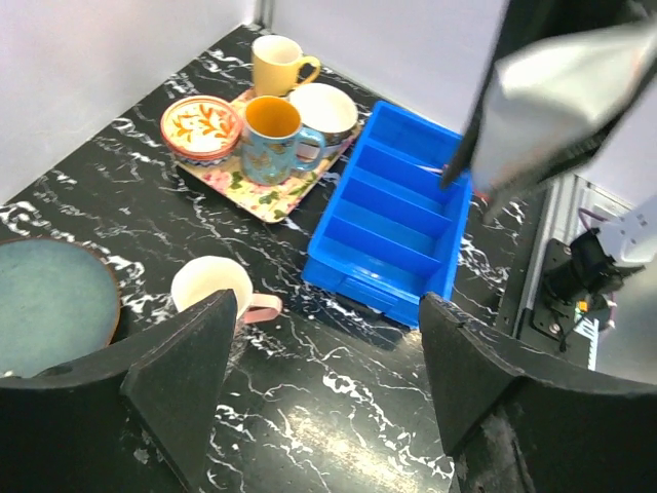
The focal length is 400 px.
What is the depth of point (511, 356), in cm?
8.5
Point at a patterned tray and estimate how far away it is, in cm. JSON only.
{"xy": [270, 204], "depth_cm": 64.0}
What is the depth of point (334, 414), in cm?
51.1
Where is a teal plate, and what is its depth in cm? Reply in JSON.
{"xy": [60, 302], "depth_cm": 49.3}
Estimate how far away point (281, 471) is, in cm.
46.6
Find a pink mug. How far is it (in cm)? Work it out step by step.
Position in the image: (208, 274)
Edge pixels: (175, 275), (280, 311)
Span in pixels = √((280 − 175)² + (311 − 275)²) = 111 px
Real span ≈ 12.2 cm
Depth = focal length × real span ÷ span in pixels = 400 × 12.2 ÷ 111 = 44.0 cm
